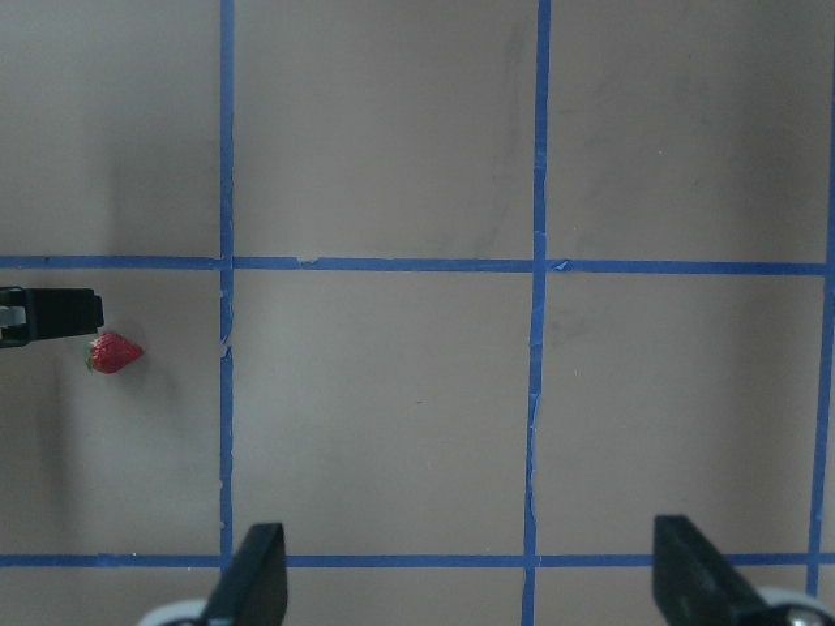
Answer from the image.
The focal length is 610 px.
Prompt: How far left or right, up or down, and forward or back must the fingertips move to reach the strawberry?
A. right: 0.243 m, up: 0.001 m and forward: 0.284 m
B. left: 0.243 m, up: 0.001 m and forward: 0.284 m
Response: B

